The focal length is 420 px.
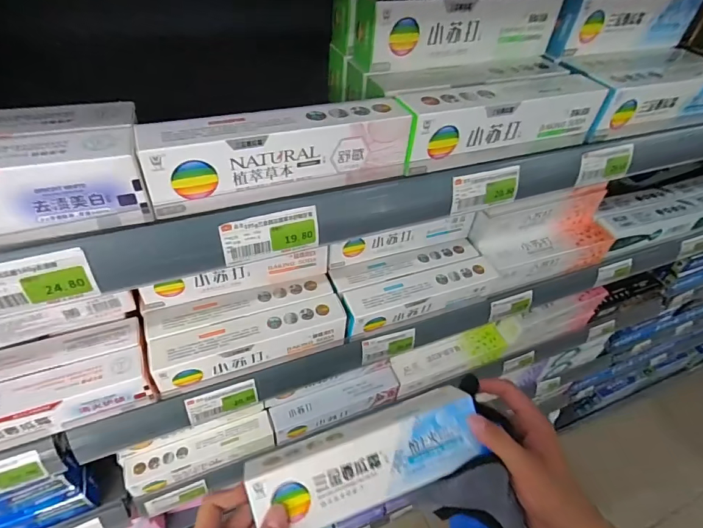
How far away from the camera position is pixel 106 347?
0.450 meters

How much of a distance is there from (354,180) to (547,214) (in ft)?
1.274

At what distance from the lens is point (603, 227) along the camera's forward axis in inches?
26.65

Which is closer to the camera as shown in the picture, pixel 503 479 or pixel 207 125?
pixel 207 125

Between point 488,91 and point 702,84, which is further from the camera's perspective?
point 702,84

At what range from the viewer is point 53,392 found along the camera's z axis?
411mm

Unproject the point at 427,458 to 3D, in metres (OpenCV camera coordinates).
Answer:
(0.068, 0.174, 0.371)

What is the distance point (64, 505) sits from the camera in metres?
0.566

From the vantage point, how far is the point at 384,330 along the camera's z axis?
549 mm

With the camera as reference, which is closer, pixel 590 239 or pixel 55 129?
pixel 55 129

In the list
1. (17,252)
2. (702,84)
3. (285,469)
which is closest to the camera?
(17,252)

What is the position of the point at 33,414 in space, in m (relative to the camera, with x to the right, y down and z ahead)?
(-0.309, 0.146, 0.404)

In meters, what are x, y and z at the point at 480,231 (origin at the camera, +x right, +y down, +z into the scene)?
(0.185, -0.047, 0.598)

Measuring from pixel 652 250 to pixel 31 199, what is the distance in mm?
919

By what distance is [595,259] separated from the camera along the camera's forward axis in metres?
0.674

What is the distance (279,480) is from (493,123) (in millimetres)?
362

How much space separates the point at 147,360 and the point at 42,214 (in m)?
0.214

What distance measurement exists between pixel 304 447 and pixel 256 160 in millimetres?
250

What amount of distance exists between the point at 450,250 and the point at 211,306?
13.26 inches

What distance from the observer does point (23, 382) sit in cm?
41.7

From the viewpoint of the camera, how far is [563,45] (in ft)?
1.487

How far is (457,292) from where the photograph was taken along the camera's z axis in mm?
568

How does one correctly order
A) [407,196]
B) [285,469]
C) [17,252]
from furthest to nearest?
[407,196]
[285,469]
[17,252]
